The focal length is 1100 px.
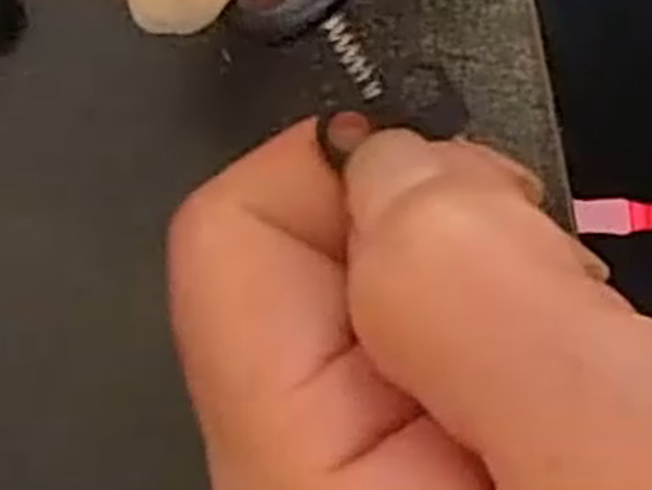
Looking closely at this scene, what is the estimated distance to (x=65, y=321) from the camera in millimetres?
209

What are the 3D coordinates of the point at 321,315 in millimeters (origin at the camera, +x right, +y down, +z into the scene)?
(0, 8, 125)

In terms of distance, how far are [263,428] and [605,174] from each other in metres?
0.37

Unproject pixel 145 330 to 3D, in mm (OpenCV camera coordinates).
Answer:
(-32, 15, 209)

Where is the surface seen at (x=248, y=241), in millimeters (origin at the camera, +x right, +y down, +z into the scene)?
(-9, -1, 129)

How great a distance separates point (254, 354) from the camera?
12.4 cm

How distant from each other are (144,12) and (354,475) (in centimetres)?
5.7

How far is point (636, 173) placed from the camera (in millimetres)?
460

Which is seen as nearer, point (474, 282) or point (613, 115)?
point (474, 282)

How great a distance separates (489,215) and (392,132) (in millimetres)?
27

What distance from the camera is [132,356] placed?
0.21 m

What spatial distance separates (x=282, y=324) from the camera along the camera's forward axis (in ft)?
0.41

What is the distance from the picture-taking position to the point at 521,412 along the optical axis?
0.10 metres

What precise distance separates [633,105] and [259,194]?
342 mm

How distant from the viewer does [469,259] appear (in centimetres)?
11.0

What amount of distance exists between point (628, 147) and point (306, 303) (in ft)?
1.17

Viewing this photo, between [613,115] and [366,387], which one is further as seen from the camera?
[613,115]

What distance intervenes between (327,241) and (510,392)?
0.04 meters

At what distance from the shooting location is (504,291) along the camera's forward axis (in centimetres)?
10.8

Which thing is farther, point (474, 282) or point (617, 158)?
point (617, 158)

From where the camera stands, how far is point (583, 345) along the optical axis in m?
0.10
